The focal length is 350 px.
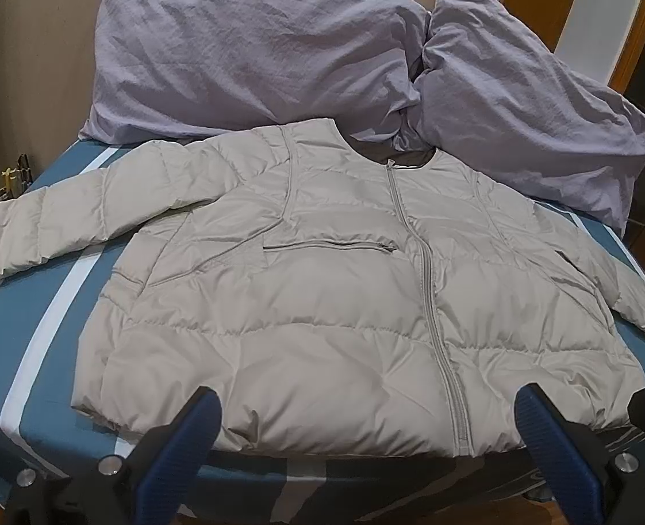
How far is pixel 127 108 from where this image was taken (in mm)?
511

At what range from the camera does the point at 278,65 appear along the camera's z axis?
1.667 feet

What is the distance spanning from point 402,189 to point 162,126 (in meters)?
0.411

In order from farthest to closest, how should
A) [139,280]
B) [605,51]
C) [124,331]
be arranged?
[605,51], [139,280], [124,331]

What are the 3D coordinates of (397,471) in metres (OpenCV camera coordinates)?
(0.051, 0.151, 0.220)

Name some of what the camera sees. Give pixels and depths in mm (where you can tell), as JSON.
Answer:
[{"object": "pale quilted jacket", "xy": [348, 319], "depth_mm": 266}, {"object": "bed", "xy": [8, 331]}]

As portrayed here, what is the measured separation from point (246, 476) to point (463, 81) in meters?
0.622

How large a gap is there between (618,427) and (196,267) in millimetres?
425

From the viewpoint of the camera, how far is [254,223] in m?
0.359

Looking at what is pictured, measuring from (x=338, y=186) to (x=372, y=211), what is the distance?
0.249ft

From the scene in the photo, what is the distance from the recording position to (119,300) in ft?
0.869

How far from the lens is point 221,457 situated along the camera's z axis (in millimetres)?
210

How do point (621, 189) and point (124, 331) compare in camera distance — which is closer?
point (124, 331)

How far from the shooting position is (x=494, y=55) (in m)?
0.493

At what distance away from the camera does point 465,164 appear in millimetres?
596

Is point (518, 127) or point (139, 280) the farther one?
point (518, 127)

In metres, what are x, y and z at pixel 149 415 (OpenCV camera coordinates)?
(-0.114, 0.093, 0.191)

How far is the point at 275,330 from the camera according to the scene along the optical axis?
0.256 meters
